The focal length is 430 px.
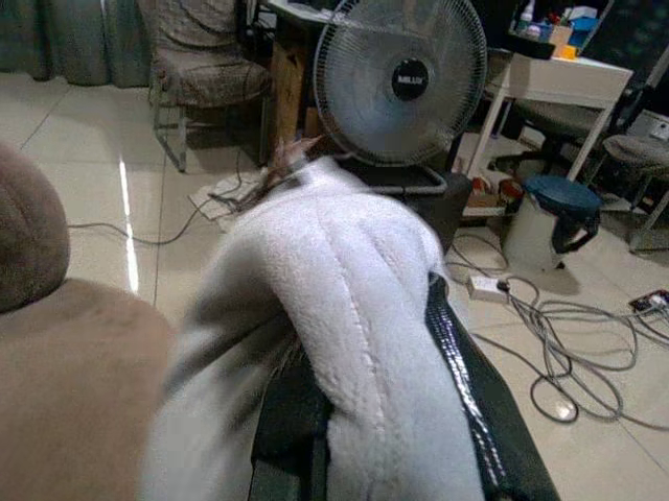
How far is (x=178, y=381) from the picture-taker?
0.107 metres

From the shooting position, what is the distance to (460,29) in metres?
1.060

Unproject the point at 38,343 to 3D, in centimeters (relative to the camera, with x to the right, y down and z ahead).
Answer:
(-37.1, 11.9, 52.7)

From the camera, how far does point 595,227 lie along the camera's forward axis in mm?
1435

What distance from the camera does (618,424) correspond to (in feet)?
3.510

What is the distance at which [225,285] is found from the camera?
0.311 feet

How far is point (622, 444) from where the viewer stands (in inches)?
40.37

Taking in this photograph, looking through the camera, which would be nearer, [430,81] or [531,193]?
[430,81]

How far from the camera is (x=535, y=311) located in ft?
4.512

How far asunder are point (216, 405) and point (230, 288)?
0.095 feet

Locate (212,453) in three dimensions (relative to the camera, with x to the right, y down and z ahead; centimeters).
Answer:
(-2.8, 4.6, 9.4)

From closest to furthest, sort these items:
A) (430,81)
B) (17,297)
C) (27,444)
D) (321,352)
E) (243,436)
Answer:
(321,352), (243,436), (27,444), (17,297), (430,81)

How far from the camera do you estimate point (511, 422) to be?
0.202ft

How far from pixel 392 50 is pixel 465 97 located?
0.836 feet

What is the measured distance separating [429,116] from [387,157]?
151 millimetres

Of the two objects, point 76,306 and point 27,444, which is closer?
point 27,444

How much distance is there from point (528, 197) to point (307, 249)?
5.255 ft

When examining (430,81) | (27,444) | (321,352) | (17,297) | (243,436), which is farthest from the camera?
(430,81)

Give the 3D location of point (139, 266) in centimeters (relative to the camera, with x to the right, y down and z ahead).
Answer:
(-56.6, 5.3, 121.9)

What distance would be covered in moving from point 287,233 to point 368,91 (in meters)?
1.061

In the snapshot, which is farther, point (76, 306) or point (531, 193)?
point (531, 193)

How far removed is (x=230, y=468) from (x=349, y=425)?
0.049 meters

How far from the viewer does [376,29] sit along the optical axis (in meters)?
1.009
